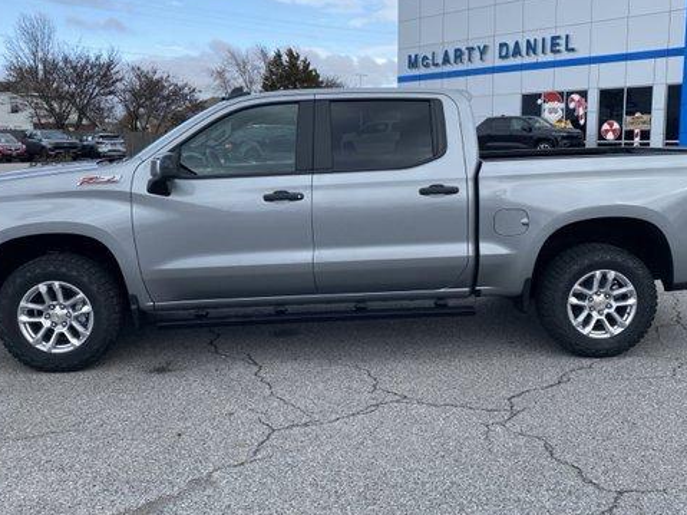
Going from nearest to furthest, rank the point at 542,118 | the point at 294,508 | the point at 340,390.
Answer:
the point at 294,508 < the point at 340,390 < the point at 542,118

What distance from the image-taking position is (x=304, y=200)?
4945 millimetres

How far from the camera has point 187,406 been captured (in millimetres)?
4523

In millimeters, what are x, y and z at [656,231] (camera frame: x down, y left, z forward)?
(-185, -2226, 5185)

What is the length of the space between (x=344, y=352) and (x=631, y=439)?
87.9 inches

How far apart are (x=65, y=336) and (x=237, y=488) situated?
2.19m

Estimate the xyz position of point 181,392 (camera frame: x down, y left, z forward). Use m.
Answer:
(0.87, 1.05, 4.76)

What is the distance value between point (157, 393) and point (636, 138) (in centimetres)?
2770

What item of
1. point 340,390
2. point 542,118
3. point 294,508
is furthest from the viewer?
point 542,118

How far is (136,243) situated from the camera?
4912 mm

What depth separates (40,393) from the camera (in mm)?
4789

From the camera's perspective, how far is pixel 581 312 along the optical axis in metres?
5.24

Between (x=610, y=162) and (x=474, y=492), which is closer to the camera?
(x=474, y=492)

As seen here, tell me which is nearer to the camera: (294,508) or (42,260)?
(294,508)

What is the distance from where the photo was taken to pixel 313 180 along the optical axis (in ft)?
16.4

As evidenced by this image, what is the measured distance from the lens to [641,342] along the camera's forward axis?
18.7 ft

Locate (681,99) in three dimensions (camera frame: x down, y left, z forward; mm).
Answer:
(-5886, -12623, 27005)

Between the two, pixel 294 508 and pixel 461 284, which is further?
pixel 461 284

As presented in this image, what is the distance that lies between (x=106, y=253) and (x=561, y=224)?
3.19 metres

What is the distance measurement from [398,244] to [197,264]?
1.38 metres

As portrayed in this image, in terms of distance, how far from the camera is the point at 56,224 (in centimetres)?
488

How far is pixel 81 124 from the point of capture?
50.2 m

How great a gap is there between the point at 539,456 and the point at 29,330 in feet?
11.3
